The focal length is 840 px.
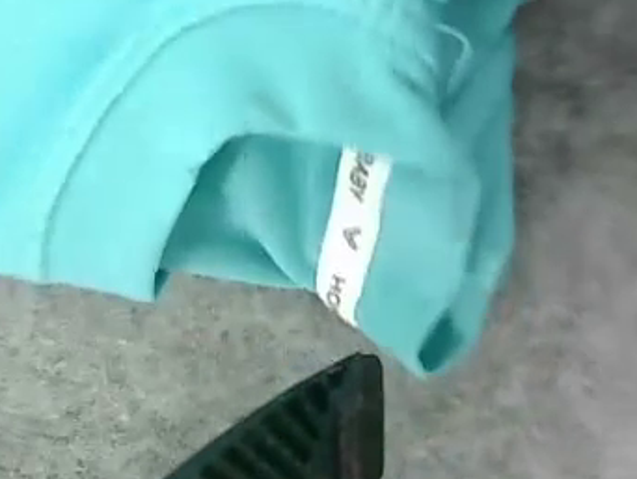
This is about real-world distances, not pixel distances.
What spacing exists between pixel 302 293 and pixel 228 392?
0.105ft

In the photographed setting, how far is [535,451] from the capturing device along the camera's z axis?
0.20 meters

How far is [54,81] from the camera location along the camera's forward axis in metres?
0.17

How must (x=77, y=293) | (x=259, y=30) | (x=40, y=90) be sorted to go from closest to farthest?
1. (x=259, y=30)
2. (x=40, y=90)
3. (x=77, y=293)

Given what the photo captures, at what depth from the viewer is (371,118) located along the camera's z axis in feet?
0.45

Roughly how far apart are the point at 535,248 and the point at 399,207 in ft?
0.14

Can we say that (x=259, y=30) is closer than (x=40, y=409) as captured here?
Yes

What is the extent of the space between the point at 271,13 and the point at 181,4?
0.02 metres

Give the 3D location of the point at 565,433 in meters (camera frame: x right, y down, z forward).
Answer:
(0.058, 0.046, 0.192)

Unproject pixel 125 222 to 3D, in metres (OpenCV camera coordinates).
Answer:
(-0.035, -0.003, 0.161)

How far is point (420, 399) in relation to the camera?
19.3cm

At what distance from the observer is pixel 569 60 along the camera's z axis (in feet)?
0.51

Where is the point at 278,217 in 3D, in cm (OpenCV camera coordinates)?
(-0.7, -0.4, 15.8)

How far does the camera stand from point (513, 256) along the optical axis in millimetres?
174

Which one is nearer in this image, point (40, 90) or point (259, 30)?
point (259, 30)

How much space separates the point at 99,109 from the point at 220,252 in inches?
1.36

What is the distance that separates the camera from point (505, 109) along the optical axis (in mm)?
153

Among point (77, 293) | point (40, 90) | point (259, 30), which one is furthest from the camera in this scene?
point (77, 293)

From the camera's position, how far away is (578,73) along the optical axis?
0.509ft

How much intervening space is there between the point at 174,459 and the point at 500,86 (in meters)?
0.12

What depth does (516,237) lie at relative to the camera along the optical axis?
172 millimetres

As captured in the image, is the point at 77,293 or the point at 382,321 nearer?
the point at 382,321
